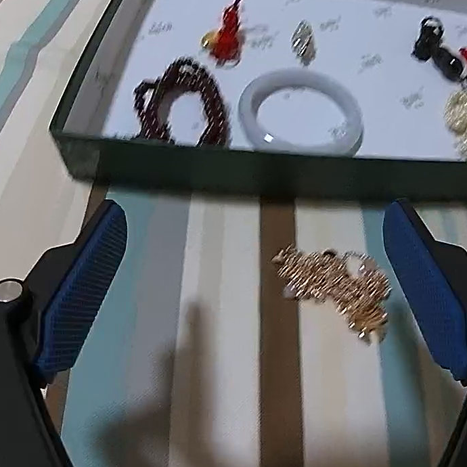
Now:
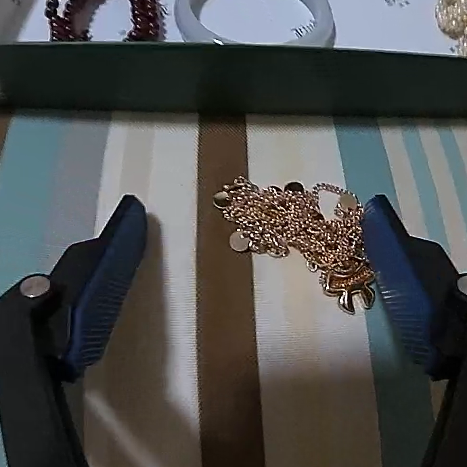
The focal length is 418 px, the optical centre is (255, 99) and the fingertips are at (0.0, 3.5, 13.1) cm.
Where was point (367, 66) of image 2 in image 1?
[387, 168]
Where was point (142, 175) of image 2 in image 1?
[217, 243]
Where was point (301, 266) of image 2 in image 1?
[334, 310]
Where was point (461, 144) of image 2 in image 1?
[458, 225]
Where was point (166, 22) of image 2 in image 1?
[230, 120]
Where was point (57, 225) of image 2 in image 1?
[147, 283]
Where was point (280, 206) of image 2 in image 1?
[320, 267]
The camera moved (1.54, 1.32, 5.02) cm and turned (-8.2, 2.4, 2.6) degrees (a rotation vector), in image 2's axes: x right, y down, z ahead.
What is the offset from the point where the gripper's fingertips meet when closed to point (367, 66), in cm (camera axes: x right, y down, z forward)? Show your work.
Same point in image 1: (387, 168)
Lens distortion: too large to triangulate
Depth ≈ 13.3 cm
Right of the camera = (x − centre x) × depth ÷ focal length = (367 − 255) × 13.3 ÷ 418 = 3.6 cm
Down from the camera = (y − centre y) × depth ÷ focal length = (66 − 99) × 13.3 ÷ 418 = -1.1 cm
Offset = (right, down, depth) − fingertips = (3.6, -1.1, 13.3) − (0.0, 3.5, 13.1) = (3.6, -4.6, 0.2) cm
Between the fingers? no
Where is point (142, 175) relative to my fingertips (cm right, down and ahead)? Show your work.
Same point in image 1: (217, 243)
Lens distortion: small
Corrected for the turn = (217, 243) rotated by (8.2, -2.4, -2.6) degrees = (206, 181)
Parallax in x = 206 − 142 = 64 px
Pixels from centre = 206 − 255 = -49 px
Depth = (focal length × move right − pixels from centre × move ahead) ÷ parallax = (418 × 1.54 − (-49) × 5.02) ÷ 64 = (643.72 − (-245.98)) ÷ 64 = 889.7 ÷ 64 = 13.9 cm
Right of the camera ≈ -3.9 cm
Down from the camera ≈ 2.6 cm
Offset = (right, down, depth) − fingertips = (-3.9, 2.6, 13.9) − (0.0, 3.5, 13.1) = (-3.9, -0.9, 0.8) cm
Between the fingers? maybe
